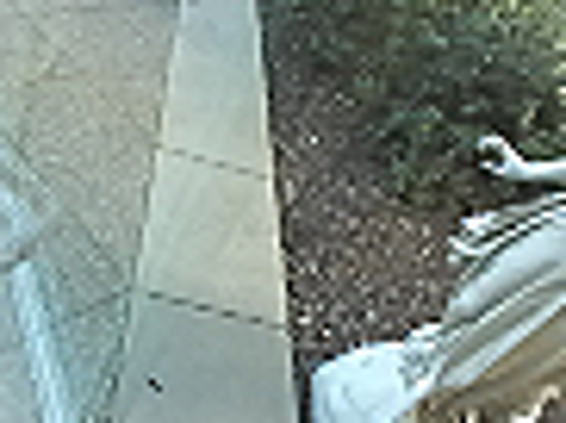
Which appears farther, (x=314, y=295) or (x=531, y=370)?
(x=314, y=295)

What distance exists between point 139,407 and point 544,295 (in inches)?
34.59

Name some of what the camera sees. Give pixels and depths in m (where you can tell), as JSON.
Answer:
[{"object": "pale draped statue", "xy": [550, 289], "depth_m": 0.962}, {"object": "paved strip", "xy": [208, 227], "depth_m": 1.594}, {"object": "bush", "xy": [413, 52]}]

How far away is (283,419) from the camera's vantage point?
1.391 m

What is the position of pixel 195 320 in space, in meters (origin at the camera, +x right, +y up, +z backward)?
(-0.228, -0.285, -1.454)

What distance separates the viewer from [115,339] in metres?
1.197

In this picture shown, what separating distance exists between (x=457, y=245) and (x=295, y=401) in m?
0.566

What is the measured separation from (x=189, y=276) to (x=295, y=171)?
504 mm

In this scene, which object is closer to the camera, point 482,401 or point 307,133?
point 482,401

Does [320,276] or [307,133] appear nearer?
[320,276]

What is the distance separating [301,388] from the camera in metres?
1.443

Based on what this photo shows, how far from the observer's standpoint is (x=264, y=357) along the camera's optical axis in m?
1.462

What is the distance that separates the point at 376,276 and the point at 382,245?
0.354ft

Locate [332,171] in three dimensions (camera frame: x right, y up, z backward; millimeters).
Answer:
(150, 128, -1828)

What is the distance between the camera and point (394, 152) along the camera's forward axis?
1.933m

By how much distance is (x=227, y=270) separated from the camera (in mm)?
1552

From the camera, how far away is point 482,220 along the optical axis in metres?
1.124

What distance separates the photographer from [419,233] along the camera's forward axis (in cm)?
178.3
